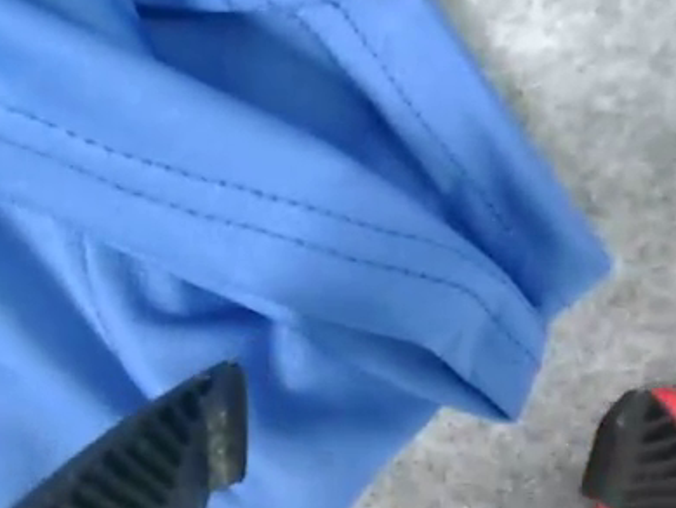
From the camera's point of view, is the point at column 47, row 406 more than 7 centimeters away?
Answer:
Yes.
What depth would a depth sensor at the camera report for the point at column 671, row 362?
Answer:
16.6 centimeters.
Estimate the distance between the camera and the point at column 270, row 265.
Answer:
12.2 centimeters.
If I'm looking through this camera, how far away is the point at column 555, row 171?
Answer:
14.9 centimeters.
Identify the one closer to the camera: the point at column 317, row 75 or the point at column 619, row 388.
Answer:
The point at column 317, row 75.
